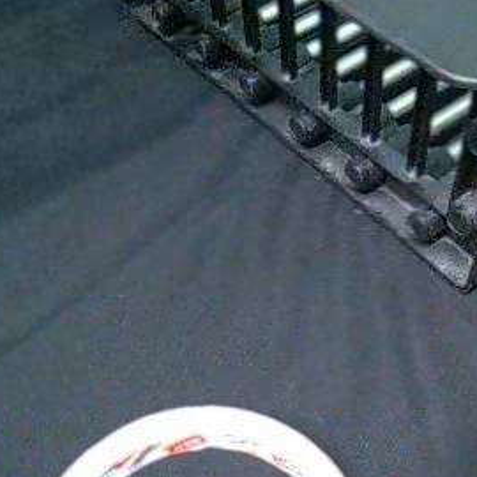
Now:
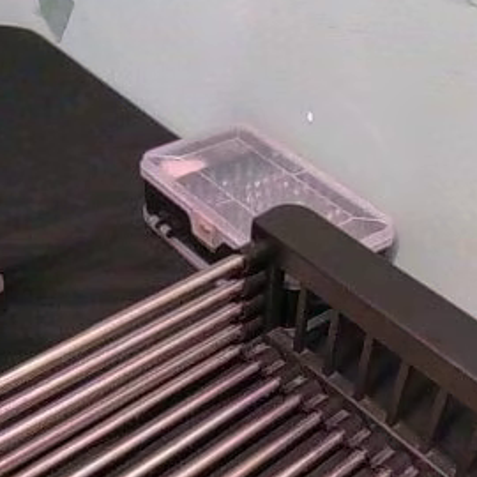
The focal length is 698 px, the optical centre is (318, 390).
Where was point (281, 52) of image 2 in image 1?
out of view
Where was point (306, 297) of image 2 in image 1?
out of view
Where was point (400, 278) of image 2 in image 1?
out of view
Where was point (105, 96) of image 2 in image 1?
out of view
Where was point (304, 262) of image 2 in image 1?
out of view
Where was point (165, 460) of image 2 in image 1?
out of view
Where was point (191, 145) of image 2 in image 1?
out of view
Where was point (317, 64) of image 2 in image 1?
out of view
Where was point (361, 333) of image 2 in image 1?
out of view
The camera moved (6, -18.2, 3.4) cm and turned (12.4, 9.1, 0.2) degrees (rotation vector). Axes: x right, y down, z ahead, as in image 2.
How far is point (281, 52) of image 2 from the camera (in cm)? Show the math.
In image 1: out of view, so can't triangulate
Depth by eye ≈ 43.7 cm
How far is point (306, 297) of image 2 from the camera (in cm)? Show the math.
In image 1: out of view, so can't triangulate
Depth by eye ≈ 35.5 cm
